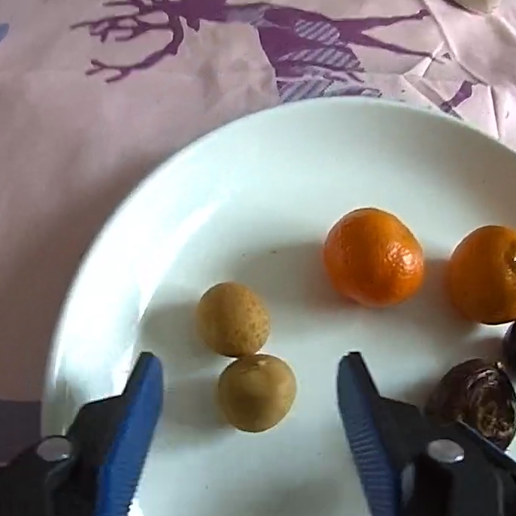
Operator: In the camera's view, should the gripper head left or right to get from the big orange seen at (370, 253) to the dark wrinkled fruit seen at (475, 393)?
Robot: right
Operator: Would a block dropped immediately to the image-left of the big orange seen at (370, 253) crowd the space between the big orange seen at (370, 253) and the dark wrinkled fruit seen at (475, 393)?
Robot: no
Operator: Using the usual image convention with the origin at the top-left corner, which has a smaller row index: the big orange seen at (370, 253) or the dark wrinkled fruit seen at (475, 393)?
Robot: the big orange
